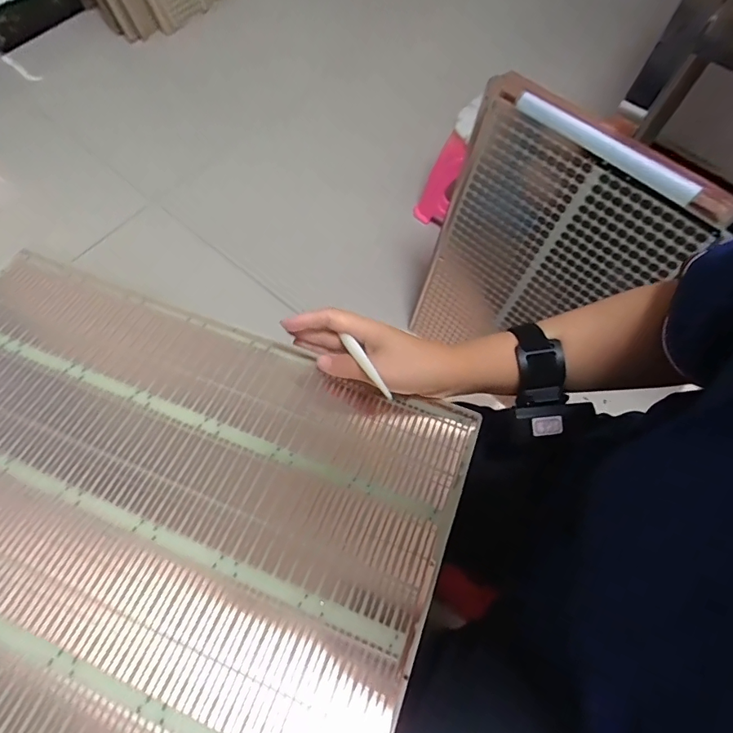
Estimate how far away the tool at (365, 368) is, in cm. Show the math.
Opposite edges: (341, 334), (392, 399)
Physical size across the view ≈ 6.6 cm
Size in pixels = √((392 − 341)² + (399 − 334)²) = 83 px
Focal length ≈ 460 px
Distance = focal length × physical size / size in pixels = 460 × 6.6 / 83 = 36.6 cm
